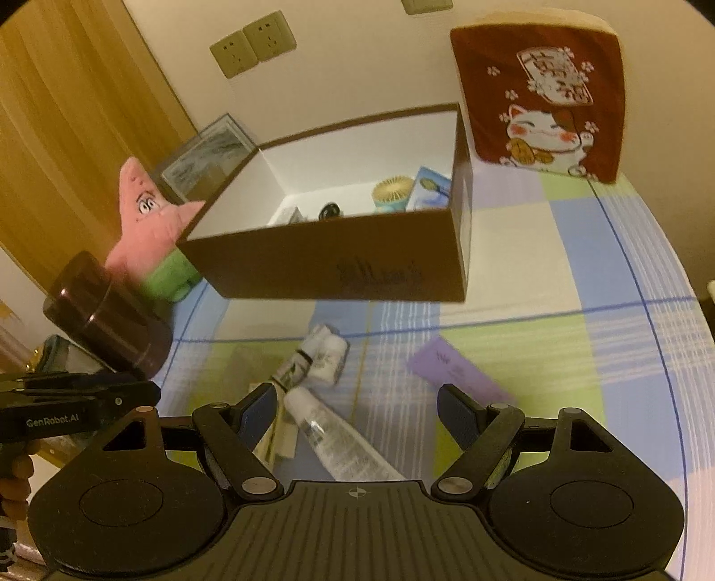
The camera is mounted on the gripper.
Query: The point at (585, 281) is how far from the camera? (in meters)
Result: 0.285 m.
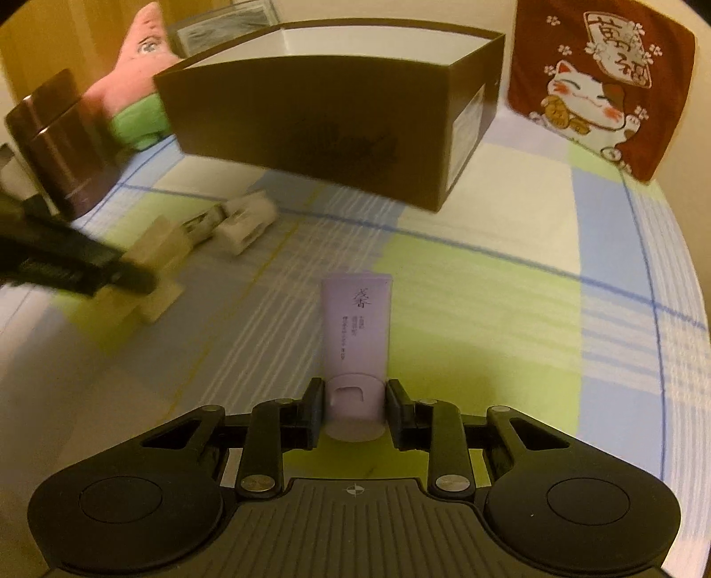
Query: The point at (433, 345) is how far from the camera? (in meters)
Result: 0.186 m.
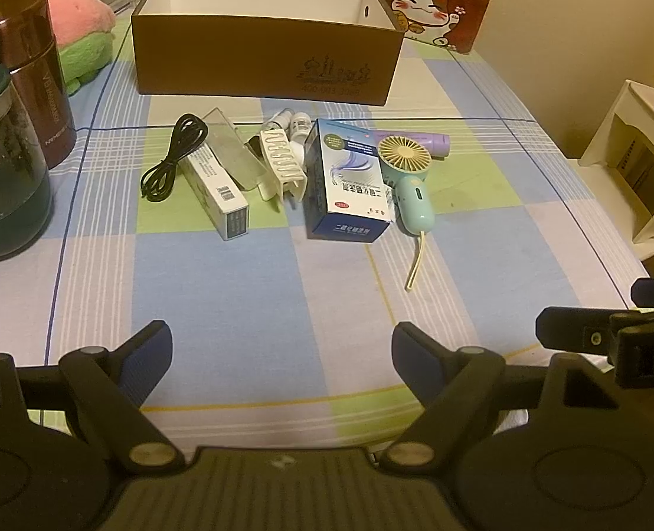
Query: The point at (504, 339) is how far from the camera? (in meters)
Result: 0.381 m.
